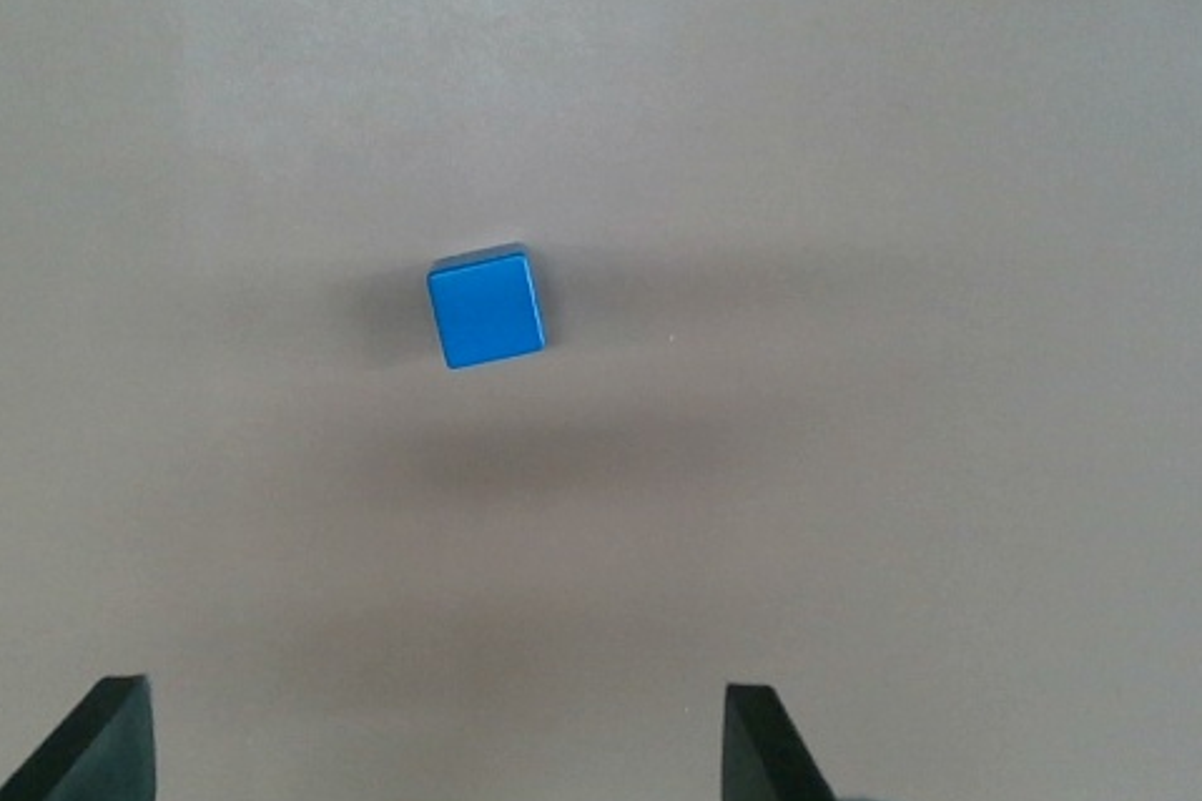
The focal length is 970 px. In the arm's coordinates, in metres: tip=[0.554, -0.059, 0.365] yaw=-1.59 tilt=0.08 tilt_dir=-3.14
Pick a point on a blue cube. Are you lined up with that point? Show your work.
Blue cube: pixel (488, 305)
Where the gripper would land: (480, 342)
Offset right in the image ≈ 0.004 m
Offset up in the image ≈ 0.019 m
Image right, in the arm's axes = (cos(yaw), sin(yaw)) = (cos(-1.59), sin(-1.59)) = (-0.019, -1.000)
Image up, in the arm's axes = (-sin(yaw), cos(yaw)) = (1.000, -0.019)
Move = offset right · image right + offset up · image up = 0.004 · (-0.019, -1.000) + 0.019 · (1.000, -0.019) = (0.019, -0.004) m
New position = tip + move = (0.554, -0.059) + (0.019, -0.004) = (0.573, -0.063) m
Length of the move = √(0.019² + (-0.004)²) = 0.019 m
Lined up (within 0.02 m)? 0.019 < 0.02, so yes
